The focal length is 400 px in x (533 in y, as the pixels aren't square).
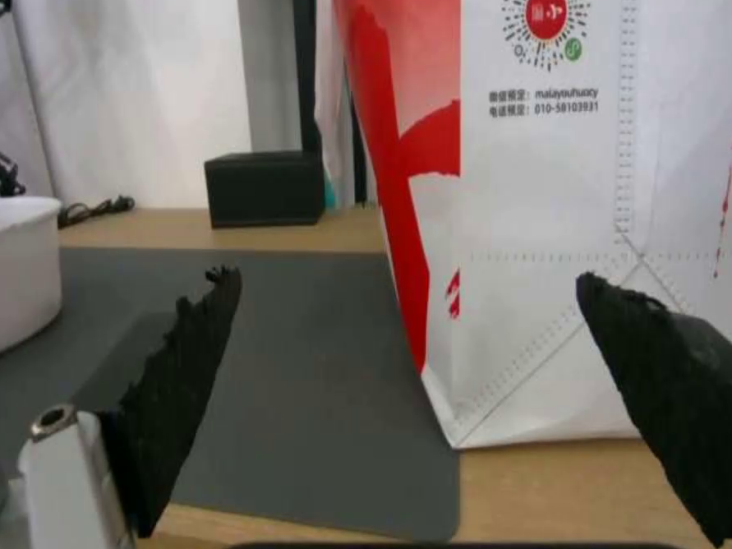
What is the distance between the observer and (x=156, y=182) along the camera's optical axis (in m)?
0.943

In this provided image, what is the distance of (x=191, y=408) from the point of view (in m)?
0.093

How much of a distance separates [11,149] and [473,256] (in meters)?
1.193

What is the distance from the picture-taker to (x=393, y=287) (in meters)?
0.484

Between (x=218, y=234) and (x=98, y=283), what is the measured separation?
211mm

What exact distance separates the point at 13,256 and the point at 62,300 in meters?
0.090

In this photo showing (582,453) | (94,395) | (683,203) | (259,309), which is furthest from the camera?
(259,309)

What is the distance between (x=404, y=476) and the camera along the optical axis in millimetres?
245

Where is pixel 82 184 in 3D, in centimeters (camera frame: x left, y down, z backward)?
(69.5, -16.6, -99.2)

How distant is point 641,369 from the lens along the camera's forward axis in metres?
0.094

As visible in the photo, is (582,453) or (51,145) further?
(51,145)

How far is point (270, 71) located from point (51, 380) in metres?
0.715

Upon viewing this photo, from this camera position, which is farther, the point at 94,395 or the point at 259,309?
the point at 259,309

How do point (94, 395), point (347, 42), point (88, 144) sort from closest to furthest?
point (94, 395) < point (347, 42) < point (88, 144)

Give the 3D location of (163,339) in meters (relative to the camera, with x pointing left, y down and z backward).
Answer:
(0.043, 0.010, -0.085)

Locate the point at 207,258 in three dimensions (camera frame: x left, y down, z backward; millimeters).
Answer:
(243, -18, -618)

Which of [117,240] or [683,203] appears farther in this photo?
[117,240]

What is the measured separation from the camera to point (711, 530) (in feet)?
0.255

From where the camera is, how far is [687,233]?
0.215 m

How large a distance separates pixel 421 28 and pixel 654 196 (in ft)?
0.479

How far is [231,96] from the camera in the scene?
85.7cm

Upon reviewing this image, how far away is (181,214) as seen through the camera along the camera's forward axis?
884mm

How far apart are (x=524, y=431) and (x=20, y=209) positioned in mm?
601
